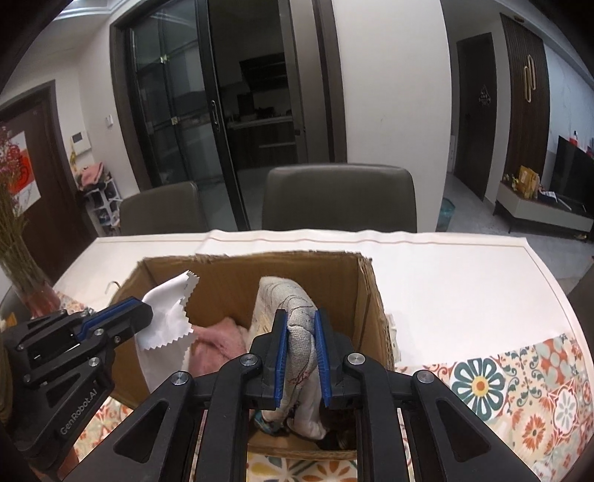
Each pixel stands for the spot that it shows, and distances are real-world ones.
The distance from point [322, 225] to point [257, 404] is 493 millimetres.
Of point [257, 404] and point [322, 225], the more remote from the camera is point [322, 225].
From the viewpoint of this photo, point [419, 280] is 344 millimetres away.
